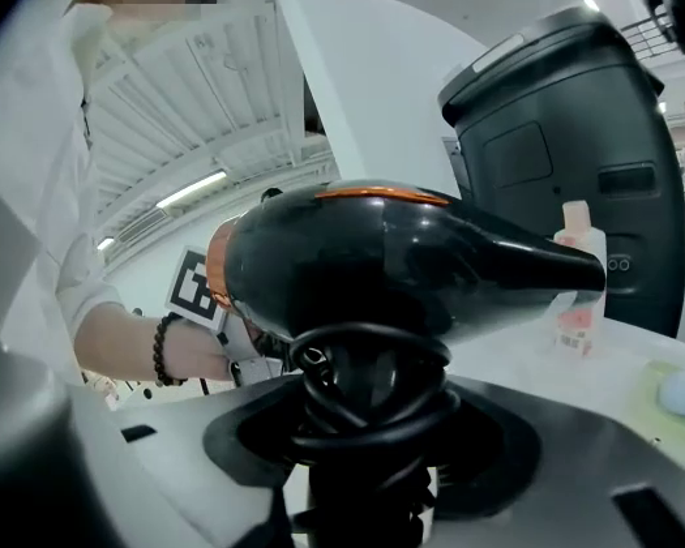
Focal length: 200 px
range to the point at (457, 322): 7 centimeters
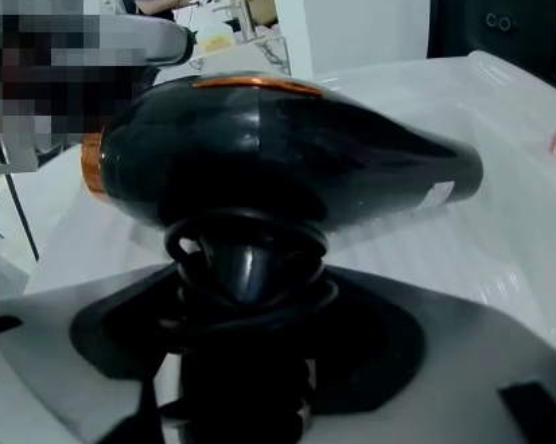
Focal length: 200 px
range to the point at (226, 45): 37 centimeters
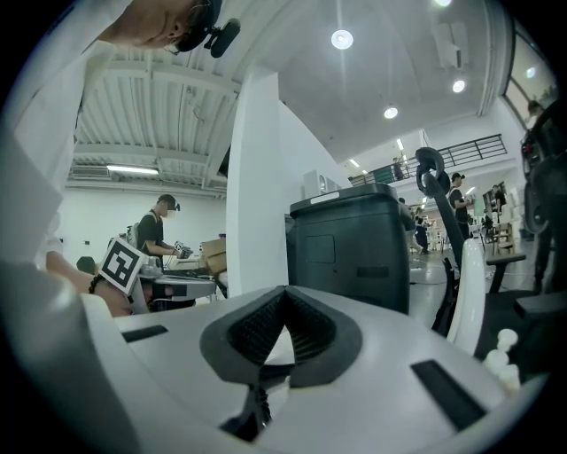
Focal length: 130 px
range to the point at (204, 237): 343 centimeters
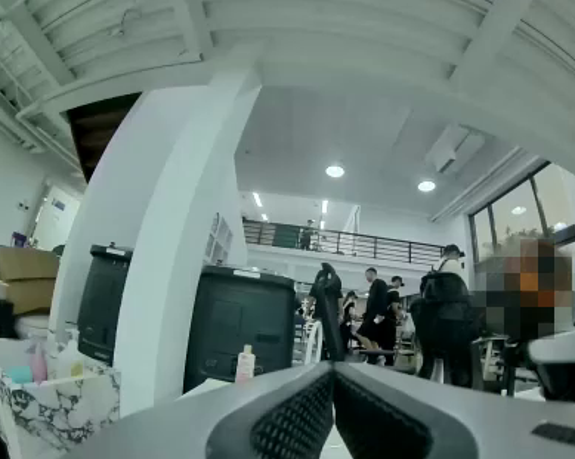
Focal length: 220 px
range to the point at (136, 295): 82 centimeters
